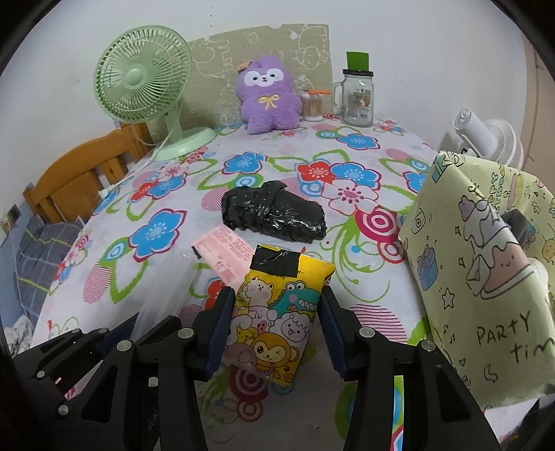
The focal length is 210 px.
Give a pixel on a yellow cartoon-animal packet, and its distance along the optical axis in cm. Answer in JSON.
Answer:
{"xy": [278, 312], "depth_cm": 10.8}

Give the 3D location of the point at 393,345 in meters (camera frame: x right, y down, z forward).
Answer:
(0.048, 0.044, 0.069)

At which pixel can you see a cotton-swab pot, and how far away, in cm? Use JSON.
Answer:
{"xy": [312, 108], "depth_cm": 45.7}

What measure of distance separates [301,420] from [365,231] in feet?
0.571

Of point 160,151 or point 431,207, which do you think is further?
point 160,151

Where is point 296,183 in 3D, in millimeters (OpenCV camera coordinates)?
(27, -70, 272)

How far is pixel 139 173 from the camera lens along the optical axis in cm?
40.1

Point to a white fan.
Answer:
[493, 139]

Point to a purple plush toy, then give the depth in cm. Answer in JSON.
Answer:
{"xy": [267, 94], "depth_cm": 39.4}

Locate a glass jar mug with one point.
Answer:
(357, 101)

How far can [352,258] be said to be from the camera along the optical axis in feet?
0.589

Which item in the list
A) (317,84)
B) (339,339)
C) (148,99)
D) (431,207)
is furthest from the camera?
(317,84)

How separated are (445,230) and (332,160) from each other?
24.0 centimetres

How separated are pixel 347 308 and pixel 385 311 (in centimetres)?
3.1

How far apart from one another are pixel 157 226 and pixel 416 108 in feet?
2.556

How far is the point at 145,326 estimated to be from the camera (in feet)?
0.404

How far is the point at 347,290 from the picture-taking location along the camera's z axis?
0.520 feet

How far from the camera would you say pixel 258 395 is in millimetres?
111

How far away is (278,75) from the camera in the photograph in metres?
0.393

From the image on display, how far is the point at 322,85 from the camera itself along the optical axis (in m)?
0.476

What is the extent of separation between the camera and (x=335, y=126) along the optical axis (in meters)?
0.436

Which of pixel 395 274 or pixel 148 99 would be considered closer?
pixel 395 274
